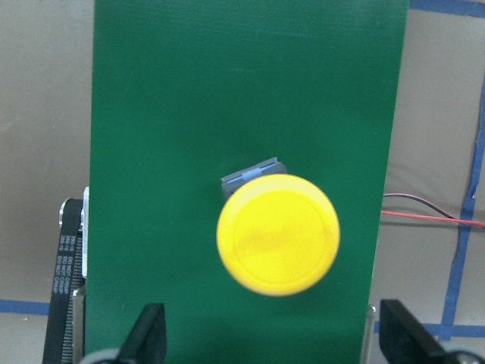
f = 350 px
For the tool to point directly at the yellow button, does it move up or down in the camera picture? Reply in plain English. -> Go up.
